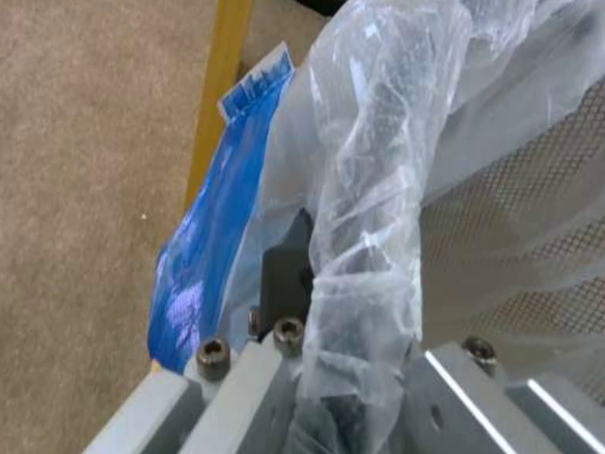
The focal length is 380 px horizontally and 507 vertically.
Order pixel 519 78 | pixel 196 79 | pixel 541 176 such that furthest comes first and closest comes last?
pixel 196 79, pixel 541 176, pixel 519 78

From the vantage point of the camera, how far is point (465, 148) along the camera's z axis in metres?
0.182

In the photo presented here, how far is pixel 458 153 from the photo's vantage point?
0.184 metres

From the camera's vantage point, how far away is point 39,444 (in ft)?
1.177

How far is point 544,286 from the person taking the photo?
0.701 feet

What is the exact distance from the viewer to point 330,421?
0.301 feet

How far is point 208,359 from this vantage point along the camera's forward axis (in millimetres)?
96

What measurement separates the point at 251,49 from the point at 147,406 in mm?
782

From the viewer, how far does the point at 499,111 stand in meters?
0.167

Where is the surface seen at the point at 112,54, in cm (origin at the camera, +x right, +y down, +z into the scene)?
(-31.3, -21.2, 61.3)

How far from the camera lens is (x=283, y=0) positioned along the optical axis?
0.924 meters

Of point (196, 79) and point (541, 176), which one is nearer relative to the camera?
point (541, 176)

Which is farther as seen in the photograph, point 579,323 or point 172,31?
point 172,31

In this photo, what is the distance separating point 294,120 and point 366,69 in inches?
1.21

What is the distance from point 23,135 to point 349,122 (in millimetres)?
539

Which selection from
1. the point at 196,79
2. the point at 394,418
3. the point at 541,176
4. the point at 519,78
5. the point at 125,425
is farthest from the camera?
the point at 196,79

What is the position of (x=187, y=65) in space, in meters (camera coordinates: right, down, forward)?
(-0.208, -0.219, 0.684)

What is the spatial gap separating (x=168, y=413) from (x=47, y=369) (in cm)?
40.6

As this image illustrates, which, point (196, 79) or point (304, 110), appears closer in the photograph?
point (304, 110)

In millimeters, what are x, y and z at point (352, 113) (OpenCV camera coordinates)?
(14, -24, 107)

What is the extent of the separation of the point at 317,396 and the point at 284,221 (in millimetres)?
60

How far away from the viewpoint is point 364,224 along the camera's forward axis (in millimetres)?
99

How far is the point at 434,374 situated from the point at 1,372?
450 mm
